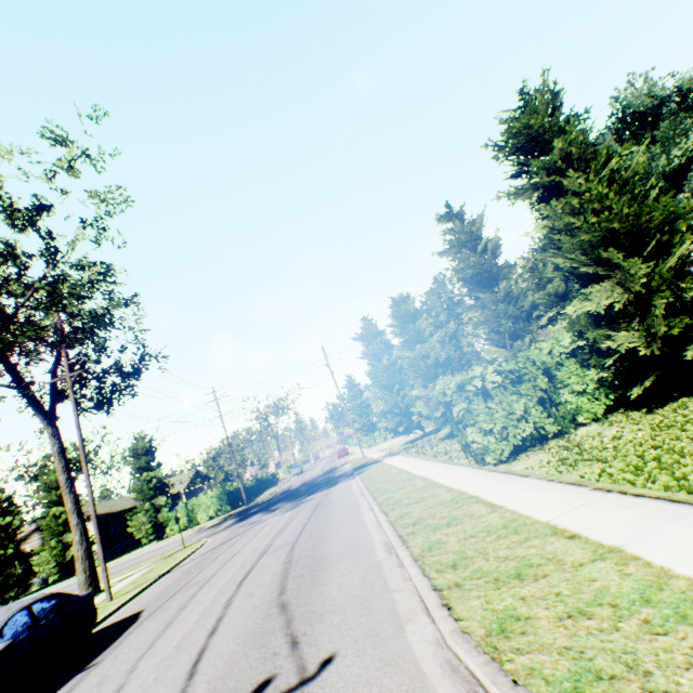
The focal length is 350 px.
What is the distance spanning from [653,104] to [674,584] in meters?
76.4

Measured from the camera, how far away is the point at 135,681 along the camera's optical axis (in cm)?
551

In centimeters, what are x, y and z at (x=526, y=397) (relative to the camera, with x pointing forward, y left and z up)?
(1022, -532, -152)

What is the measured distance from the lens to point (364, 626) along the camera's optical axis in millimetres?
4484

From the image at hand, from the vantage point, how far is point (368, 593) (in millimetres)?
5336

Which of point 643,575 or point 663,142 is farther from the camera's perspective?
point 663,142

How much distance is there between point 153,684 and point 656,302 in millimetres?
11741

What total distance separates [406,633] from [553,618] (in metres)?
1.68

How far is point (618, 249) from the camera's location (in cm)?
930

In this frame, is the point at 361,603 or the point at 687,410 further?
the point at 687,410

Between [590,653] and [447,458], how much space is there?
12098 mm

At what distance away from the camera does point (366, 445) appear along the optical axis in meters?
52.9

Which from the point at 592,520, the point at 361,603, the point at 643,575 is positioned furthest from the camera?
the point at 361,603

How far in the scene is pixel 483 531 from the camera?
222 inches

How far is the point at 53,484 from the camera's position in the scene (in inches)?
1336

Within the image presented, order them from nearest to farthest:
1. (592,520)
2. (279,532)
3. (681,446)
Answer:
(592,520)
(681,446)
(279,532)

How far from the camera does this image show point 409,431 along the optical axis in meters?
32.0

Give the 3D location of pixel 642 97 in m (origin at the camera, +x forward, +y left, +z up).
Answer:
(52.91, -45.22, 37.94)

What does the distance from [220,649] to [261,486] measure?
45.4m

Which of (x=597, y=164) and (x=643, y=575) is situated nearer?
(x=643, y=575)

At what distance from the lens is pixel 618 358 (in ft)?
30.6

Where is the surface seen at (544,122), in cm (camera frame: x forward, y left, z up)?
(971, -554, 627)

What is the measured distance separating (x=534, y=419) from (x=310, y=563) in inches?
285
